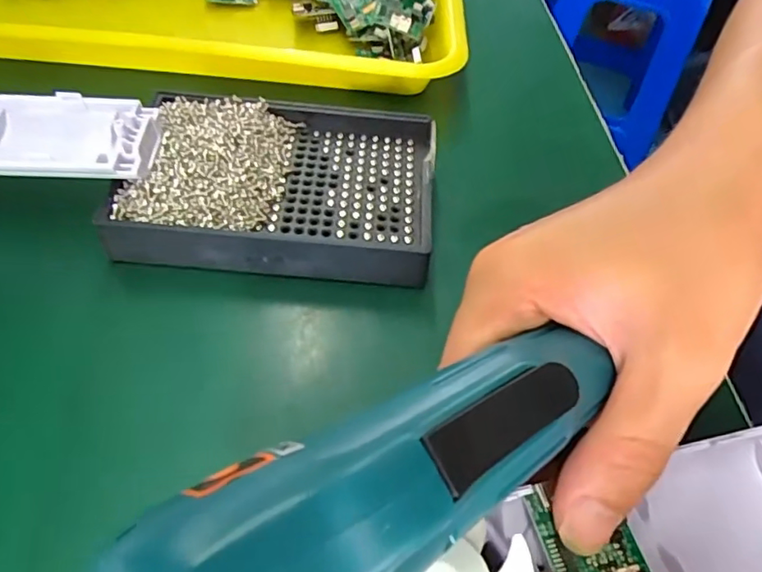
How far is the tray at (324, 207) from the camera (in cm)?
25.5
